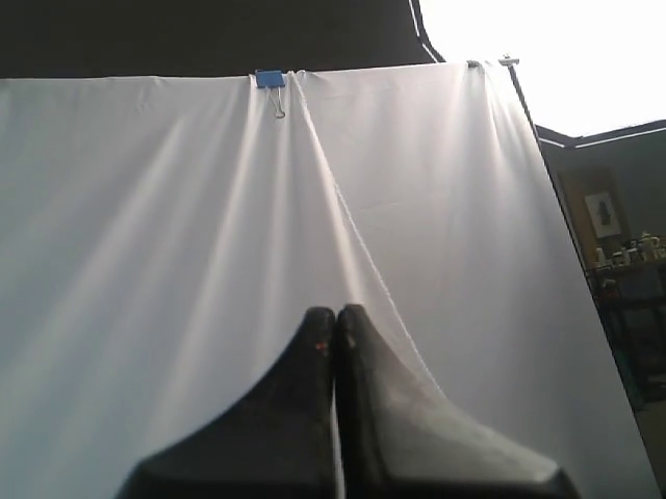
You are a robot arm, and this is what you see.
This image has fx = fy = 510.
Pixel (546, 382) vs pixel (481, 41), which is nearer the lens?
pixel (546, 382)
Need to know if pixel (94, 319) is further from the camera than pixel (565, 401). (Y/N)
N
For this image, determine the depth of pixel (364, 340).
about 0.105 m
So which is further, pixel (414, 205) or pixel (306, 298)?
pixel (414, 205)
